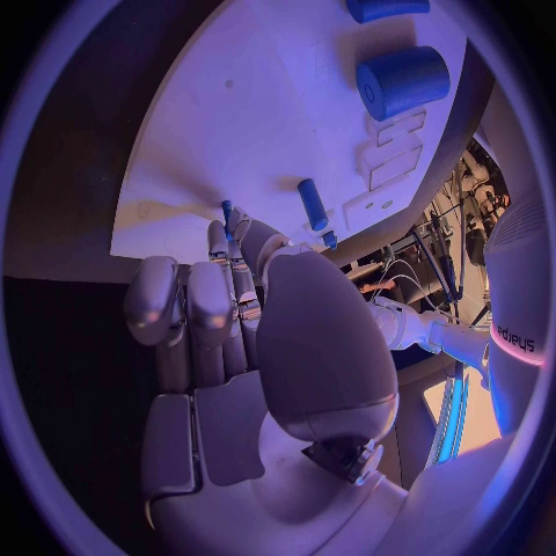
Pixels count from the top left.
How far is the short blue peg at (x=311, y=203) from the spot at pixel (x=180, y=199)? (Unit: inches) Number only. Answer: 4.5
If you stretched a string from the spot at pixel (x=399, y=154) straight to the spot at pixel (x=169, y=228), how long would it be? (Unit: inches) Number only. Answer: 10.0
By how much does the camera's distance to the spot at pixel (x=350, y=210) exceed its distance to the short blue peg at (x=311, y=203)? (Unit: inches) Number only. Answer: 3.4
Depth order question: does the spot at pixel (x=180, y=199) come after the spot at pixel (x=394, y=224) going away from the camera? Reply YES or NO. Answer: NO
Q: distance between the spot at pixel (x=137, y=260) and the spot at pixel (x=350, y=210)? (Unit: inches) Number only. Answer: 12.3
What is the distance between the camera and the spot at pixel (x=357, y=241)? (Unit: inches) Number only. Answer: 16.4
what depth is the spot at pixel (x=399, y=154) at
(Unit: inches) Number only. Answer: 4.3
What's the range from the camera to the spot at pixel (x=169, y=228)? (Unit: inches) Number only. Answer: 5.8
